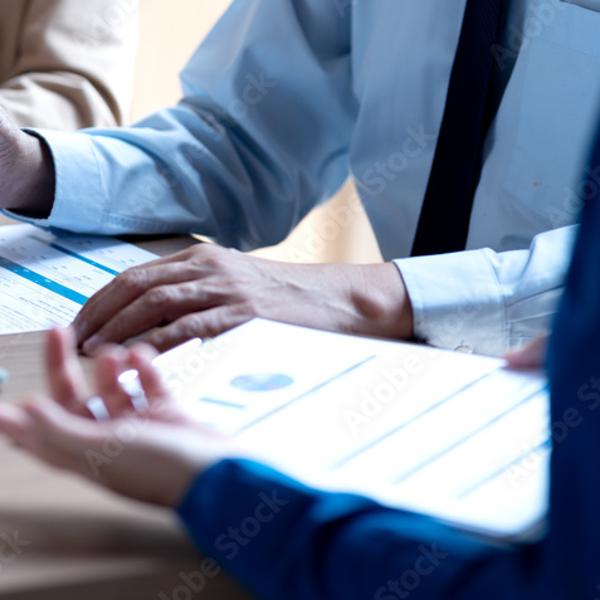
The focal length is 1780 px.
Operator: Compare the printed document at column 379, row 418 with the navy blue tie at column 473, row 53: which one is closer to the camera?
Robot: printed document
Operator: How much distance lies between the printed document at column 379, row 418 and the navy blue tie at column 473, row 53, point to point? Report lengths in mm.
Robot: 482
